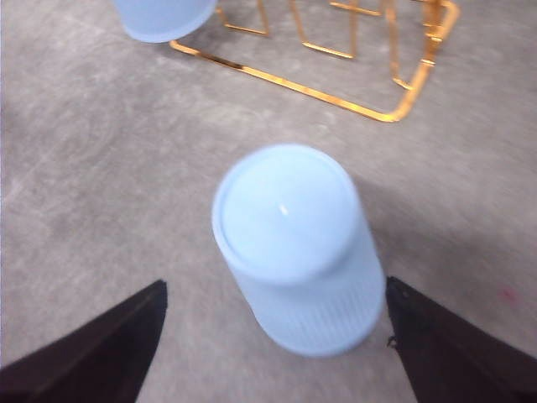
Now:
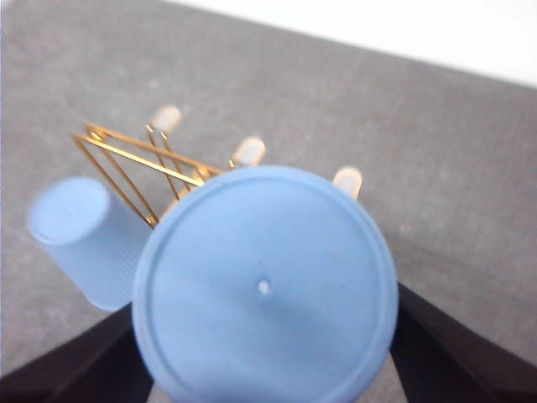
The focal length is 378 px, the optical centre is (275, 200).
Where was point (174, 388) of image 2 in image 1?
moved
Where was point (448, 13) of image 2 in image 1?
out of view
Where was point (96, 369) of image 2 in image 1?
on the gripper
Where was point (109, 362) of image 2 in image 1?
on the gripper
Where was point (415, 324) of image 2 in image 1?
on the gripper
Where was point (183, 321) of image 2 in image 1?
moved
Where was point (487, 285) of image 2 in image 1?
out of view
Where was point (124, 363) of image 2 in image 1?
on the gripper
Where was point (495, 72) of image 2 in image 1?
out of view
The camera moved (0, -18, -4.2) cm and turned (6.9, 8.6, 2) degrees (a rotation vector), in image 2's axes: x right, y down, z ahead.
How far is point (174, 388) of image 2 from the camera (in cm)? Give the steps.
Same point in image 1: it moved, so can't triangulate
Depth ≈ 7.7 cm
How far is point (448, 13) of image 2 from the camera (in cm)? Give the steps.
Same point in image 1: out of view, so can't triangulate
Depth ≈ 46.8 cm
